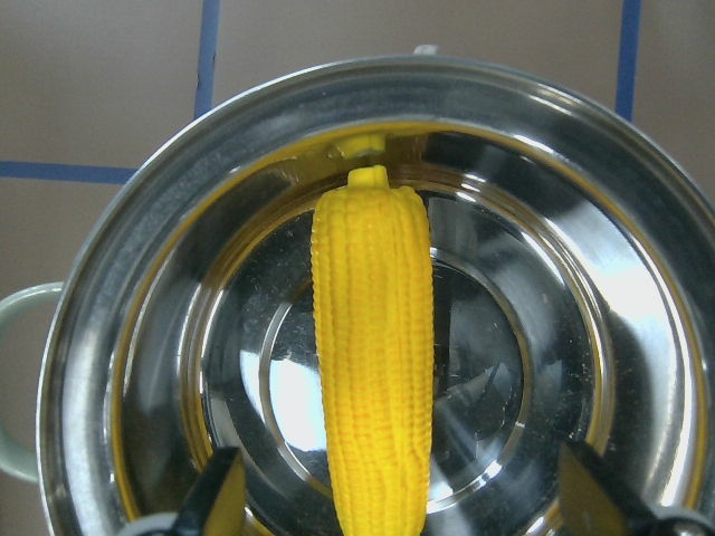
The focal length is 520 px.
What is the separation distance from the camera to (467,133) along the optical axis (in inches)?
7.34

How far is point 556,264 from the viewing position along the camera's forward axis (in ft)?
0.789

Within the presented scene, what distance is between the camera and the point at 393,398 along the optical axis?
0.208 meters

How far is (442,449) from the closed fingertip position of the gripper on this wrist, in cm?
11.1

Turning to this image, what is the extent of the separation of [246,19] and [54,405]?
238mm

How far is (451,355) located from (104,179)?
224mm

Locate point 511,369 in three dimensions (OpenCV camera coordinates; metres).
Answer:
(0.077, 0.050, 0.263)

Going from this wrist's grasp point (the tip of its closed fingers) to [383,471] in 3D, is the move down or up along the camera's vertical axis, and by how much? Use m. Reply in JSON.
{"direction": "down", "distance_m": 0.024}

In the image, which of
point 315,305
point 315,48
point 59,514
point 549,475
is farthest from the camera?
point 315,48

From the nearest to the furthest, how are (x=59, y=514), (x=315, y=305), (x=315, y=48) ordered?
(x=59, y=514)
(x=315, y=305)
(x=315, y=48)

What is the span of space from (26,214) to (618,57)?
0.360 m

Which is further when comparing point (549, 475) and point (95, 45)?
point (95, 45)

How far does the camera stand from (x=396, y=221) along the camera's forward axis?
0.204 metres

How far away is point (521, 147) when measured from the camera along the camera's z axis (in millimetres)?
187

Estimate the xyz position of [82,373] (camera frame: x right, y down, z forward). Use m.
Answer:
(-0.093, 0.035, 0.175)

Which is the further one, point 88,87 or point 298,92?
point 88,87

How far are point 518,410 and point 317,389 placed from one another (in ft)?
0.335

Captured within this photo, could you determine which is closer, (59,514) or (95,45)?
(59,514)

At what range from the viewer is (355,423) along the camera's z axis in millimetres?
210

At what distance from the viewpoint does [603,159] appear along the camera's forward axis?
0.180 meters

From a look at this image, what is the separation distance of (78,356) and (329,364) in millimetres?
91

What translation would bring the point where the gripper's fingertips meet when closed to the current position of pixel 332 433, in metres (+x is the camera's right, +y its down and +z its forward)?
(-0.023, 0.011, 0.056)

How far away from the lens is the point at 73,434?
0.567 feet

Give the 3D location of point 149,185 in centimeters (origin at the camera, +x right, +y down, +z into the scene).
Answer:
(-7.1, -2.9, 17.6)

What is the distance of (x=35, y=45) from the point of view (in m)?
0.308

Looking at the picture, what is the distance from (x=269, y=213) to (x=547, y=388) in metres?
0.157

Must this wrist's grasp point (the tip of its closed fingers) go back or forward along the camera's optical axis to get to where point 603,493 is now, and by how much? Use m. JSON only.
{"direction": "back", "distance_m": 0.043}
